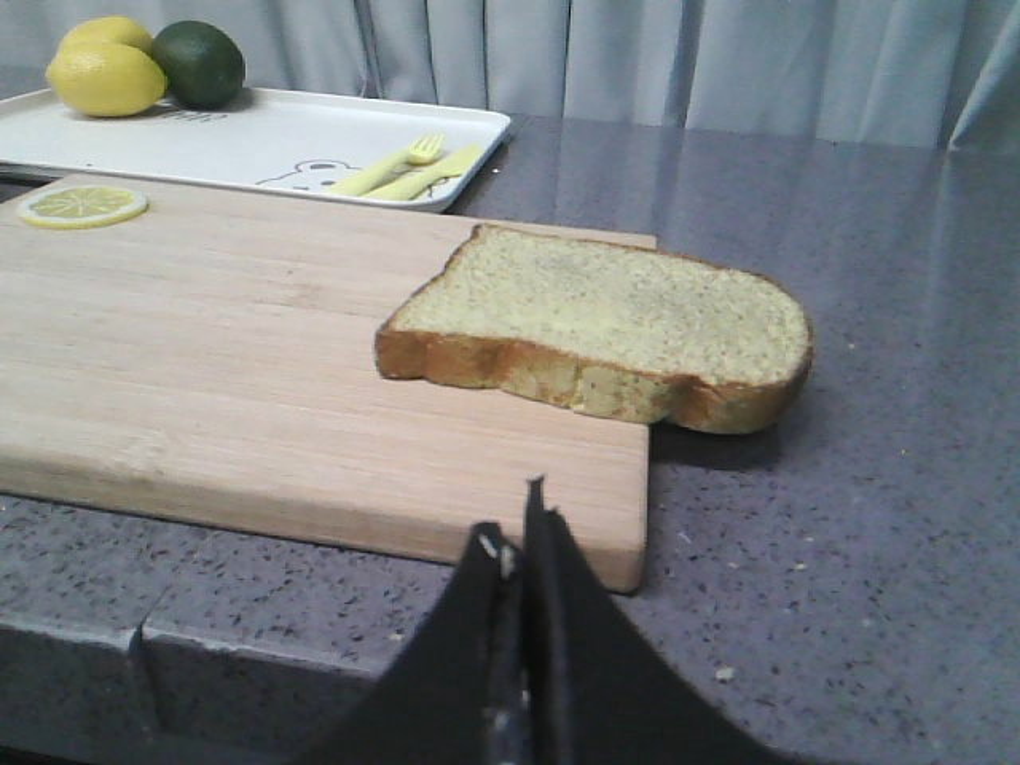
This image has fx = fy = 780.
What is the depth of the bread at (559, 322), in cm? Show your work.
Physical size: about 14.1 cm
Edge pixels: (408, 299), (810, 361)
Size in pixels = sqrt((810 - 408)^2 + (361 - 299)^2) = 407 px
Depth = focal length * physical size / size in pixels = 780 * 14.1 / 407 = 27.0 cm
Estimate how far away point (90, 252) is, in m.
0.352
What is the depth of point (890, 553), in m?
0.229
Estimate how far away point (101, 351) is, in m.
0.276
